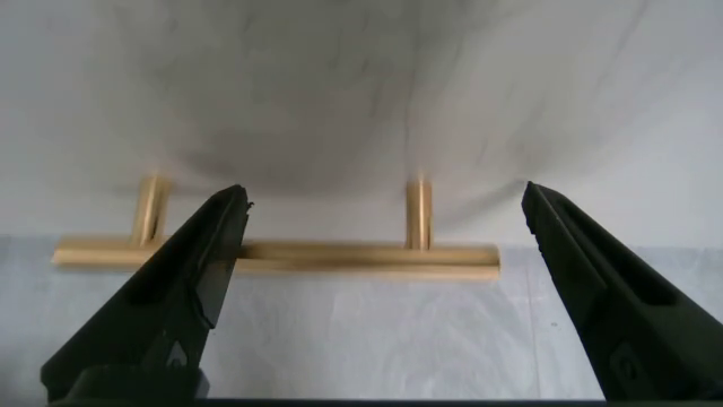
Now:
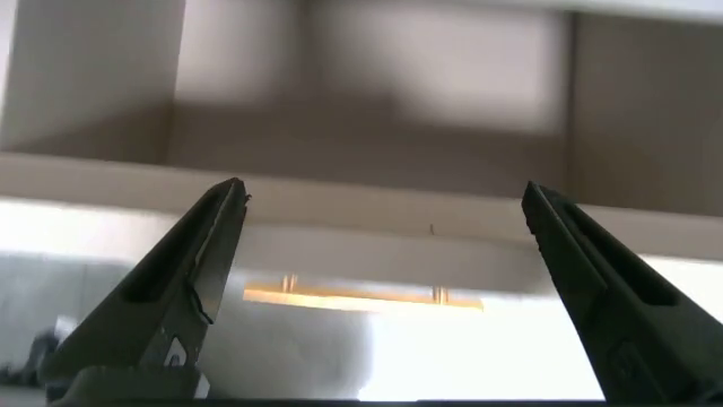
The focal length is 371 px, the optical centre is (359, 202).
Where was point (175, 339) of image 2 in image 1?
on the gripper
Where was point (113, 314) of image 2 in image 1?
on the gripper
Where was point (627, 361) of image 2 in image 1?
on the gripper
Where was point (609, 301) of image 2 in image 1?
on the gripper
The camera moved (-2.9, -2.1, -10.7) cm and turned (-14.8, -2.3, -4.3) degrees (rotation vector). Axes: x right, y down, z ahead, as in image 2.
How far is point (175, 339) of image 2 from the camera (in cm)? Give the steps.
Match in image 1: it moves with the camera, so can't triangulate
Estimated depth ≈ 7.7 cm
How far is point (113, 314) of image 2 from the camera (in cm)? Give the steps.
Match in image 1: it moves with the camera, so can't triangulate
Estimated depth ≈ 7.1 cm
